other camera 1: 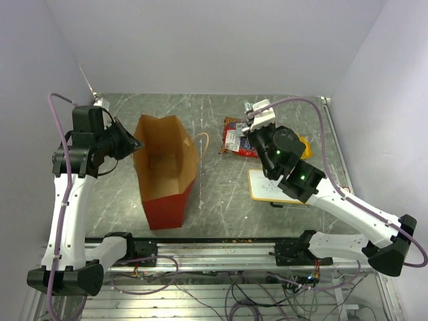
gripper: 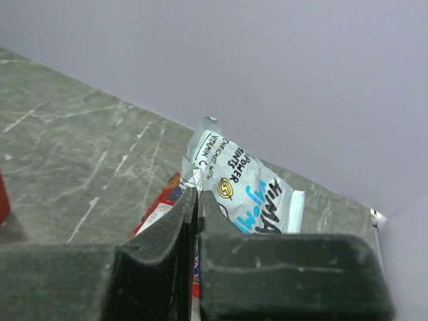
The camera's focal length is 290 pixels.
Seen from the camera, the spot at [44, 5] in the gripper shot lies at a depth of 61 cm.
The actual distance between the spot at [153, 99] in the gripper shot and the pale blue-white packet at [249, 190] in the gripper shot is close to 56 cm.
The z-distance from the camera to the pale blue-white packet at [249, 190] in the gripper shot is 19 cm.
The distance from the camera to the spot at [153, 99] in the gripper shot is 70 cm.
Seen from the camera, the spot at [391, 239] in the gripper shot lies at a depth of 71 cm.
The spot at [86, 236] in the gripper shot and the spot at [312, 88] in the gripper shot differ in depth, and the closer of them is the spot at [86, 236] in the gripper shot.
